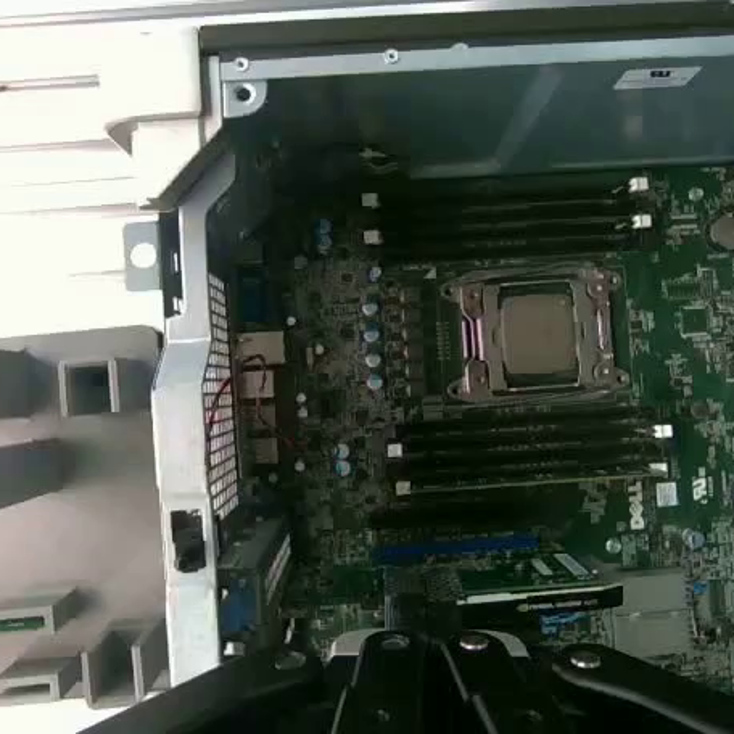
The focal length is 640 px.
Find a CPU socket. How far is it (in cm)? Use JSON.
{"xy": [536, 335], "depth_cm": 35.3}
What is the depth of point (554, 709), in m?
0.094
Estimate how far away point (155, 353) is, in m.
0.369
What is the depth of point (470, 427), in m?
0.355
